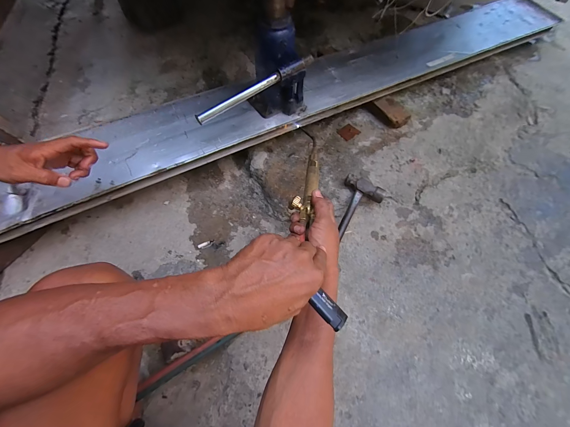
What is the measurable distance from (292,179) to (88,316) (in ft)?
1.752

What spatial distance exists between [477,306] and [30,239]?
1.080 metres

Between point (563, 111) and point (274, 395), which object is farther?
point (563, 111)

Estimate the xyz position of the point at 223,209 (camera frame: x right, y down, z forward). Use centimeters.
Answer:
(-17.0, -1.1, 68.6)

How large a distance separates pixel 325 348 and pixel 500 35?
1191 mm

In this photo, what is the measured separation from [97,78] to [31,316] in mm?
1071

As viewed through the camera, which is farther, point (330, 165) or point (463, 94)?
point (463, 94)

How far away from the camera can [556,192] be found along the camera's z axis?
0.675m

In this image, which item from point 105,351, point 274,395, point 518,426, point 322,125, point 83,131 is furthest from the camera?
point 322,125

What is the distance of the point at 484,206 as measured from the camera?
2.187 feet

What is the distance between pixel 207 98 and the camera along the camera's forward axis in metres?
0.688

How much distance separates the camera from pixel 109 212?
0.686 meters

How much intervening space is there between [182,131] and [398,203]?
1.945 feet

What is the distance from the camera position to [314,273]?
237 mm

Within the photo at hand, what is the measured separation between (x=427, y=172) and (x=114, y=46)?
1312 mm

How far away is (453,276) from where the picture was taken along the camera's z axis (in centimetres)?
58.6

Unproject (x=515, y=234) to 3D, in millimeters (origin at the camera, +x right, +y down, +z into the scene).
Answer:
(580, 53, 623)

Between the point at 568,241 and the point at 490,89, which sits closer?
the point at 568,241

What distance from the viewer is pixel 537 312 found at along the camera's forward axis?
547mm

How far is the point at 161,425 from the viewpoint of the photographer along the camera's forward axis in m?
0.476

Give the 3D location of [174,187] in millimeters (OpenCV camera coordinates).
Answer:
(-325, -77, 725)

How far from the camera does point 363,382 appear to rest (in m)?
0.499

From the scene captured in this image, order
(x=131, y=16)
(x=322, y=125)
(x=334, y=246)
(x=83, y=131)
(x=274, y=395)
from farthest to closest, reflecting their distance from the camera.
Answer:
1. (x=131, y=16)
2. (x=322, y=125)
3. (x=83, y=131)
4. (x=334, y=246)
5. (x=274, y=395)
